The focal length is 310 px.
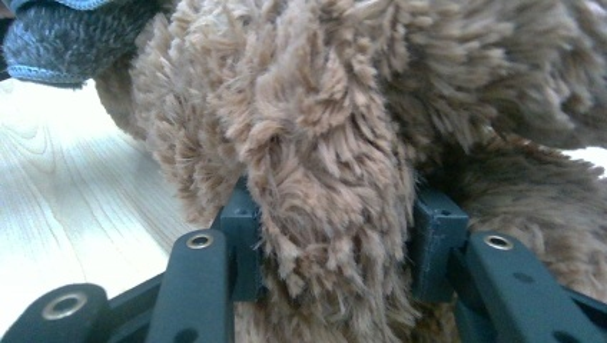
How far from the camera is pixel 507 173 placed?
0.09m

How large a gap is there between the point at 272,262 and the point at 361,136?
3.7 centimetres

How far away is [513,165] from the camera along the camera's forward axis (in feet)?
0.29

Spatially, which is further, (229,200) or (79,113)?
(79,113)

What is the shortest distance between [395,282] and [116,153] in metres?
0.23

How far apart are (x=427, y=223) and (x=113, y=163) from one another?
0.745 ft

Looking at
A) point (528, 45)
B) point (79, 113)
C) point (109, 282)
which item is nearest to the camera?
point (528, 45)

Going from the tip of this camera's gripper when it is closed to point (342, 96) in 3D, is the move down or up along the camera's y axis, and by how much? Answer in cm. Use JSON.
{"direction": "up", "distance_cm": 2.4}

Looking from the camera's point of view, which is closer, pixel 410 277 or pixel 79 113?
pixel 410 277

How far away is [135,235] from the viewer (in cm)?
17.2

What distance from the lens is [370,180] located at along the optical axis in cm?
7.3

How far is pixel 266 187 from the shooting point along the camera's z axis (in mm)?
75

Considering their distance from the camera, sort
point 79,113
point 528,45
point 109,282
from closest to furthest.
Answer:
point 528,45 < point 109,282 < point 79,113

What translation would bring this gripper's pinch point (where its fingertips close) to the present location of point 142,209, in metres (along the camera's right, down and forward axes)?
(-0.105, 0.016, 0.074)

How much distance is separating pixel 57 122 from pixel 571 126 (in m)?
0.36

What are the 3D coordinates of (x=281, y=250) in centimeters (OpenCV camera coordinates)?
(-0.5, 1.9, 7.3)

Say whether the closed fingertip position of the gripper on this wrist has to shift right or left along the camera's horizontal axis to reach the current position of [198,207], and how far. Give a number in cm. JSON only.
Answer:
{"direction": "left", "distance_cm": 4.5}

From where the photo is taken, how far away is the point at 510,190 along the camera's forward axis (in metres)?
0.09

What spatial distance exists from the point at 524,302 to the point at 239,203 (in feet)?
0.20

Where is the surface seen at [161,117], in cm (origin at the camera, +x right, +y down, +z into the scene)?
(-5.2, -1.9, 11.3)

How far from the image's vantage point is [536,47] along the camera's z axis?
64mm

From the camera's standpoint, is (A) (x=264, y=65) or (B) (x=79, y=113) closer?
(A) (x=264, y=65)

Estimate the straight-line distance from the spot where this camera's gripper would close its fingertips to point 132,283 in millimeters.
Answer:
108

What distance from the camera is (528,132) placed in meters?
0.07

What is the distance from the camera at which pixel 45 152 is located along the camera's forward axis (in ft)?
0.82

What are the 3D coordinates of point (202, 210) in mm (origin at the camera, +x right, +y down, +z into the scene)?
(-34, 14, 107)
